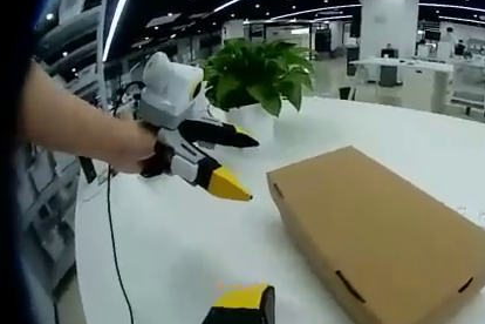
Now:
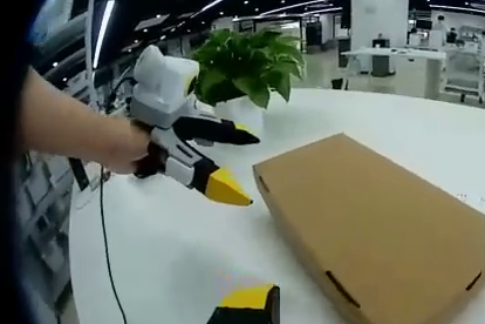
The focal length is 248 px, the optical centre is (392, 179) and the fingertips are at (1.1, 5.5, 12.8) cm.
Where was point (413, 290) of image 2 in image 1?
[412, 290]
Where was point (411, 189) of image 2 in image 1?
[413, 202]
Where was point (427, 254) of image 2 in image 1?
[424, 259]
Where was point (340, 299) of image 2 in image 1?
[346, 296]
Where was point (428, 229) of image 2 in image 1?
[426, 238]
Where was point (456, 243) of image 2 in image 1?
[451, 251]
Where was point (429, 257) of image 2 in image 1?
[426, 262]
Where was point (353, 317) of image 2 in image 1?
[357, 313]
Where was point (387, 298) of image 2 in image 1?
[389, 296]
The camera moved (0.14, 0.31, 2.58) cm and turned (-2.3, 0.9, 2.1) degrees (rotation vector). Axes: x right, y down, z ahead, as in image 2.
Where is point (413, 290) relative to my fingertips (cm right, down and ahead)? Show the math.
Match in image 1: (412, 290)
Lens distortion: too large to triangulate
Depth ~ 16.1 cm
Right of the camera ~ 1.5 cm
Down from the camera ~ 7.8 cm
Offset = (right, down, depth) - fingertips = (1.5, 7.8, 16.1) - (1.1, 5.5, 12.8) = (0.4, 2.3, 3.3) cm
Would the fingertips close on that exact spot? no
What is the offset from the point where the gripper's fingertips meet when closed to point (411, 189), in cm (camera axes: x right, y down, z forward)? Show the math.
Match in image 1: (413, 202)
Lens distortion: small
Without the rotation = (413, 202) rotated by (2.3, -0.9, -2.1) degrees = (410, 191)
Shift in y = 191 - 189 = 2 px, too small to triangulate
Depth ~ 26.2 cm
Right of the camera = (x - centre x) * depth / focal length = (411 - 392) * 26.2 / 248 = 2.0 cm
Down from the camera = (y - centre y) * depth / focal length = (189 - 179) * 26.2 / 248 = 1.1 cm
Offset = (right, down, depth) - fingertips = (2.0, 1.1, 26.2) - (1.1, 5.5, 12.8) = (0.9, -4.4, 13.4) cm
Would the fingertips close on that exact spot? no
